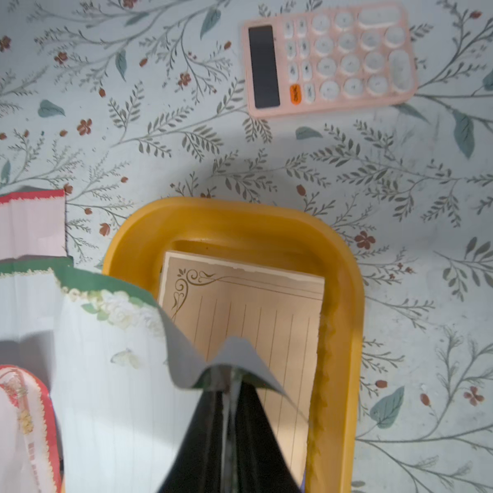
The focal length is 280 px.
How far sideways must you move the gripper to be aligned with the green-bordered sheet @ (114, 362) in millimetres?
49 to the left

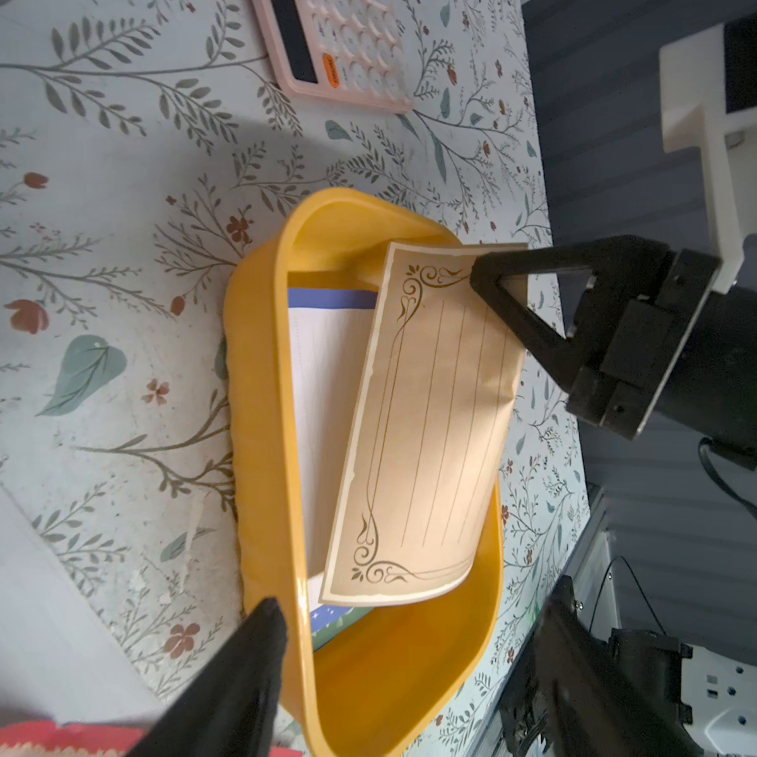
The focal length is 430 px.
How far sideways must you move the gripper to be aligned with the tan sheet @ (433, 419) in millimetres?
13 to the right

